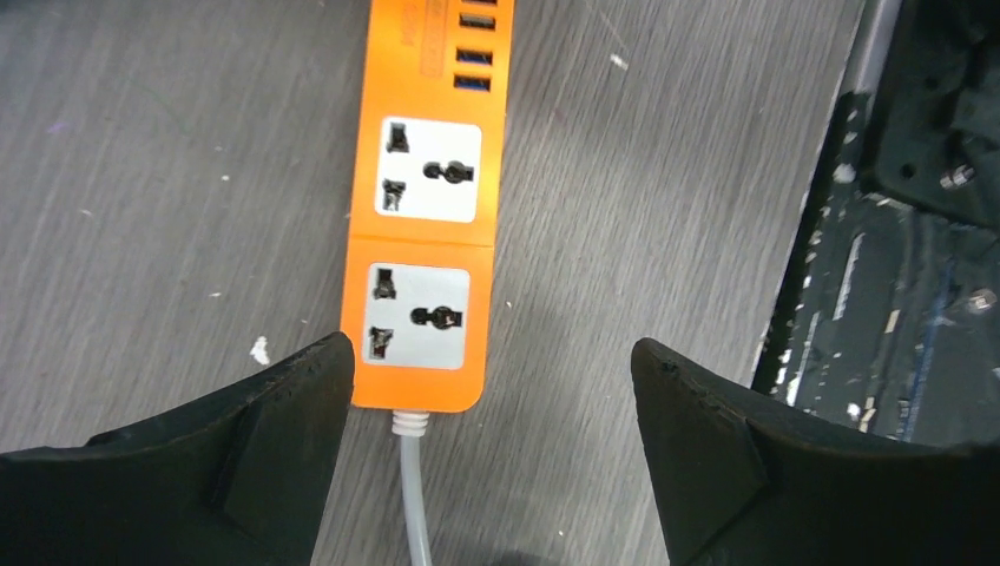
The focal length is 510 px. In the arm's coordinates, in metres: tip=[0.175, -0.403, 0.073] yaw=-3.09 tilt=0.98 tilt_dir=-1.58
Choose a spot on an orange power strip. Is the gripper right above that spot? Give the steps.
Orange power strip: at (418, 277)
Where the gripper would land: (486, 346)
Offset right in the image ≈ -0.023 m
Offset up in the image ≈ 0.023 m
Image right, in the arm's axes = (cos(yaw), sin(yaw)) = (cos(-3.09), sin(-3.09)) = (-0.999, -0.052)
Image up, in the arm's axes = (-sin(yaw), cos(yaw)) = (0.052, -0.999)
Move = offset right × image right + offset up × image up = -0.023 × (-0.999, -0.052) + 0.023 × (0.052, -0.999) = (0.024, -0.022) m
New position = tip + move = (0.175, -0.403) + (0.024, -0.022) = (0.199, -0.425) m
Distance to move = √(0.024² + (-0.022)²) = 0.033 m
Lined up (within 0.02 m)? 0.033 ≥ 0.02, so no
